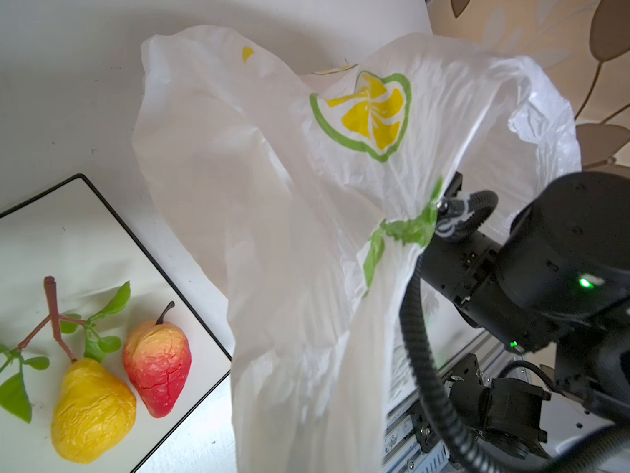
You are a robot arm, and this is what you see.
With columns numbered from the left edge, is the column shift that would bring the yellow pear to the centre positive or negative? Positive
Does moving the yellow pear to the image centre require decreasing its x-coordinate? No
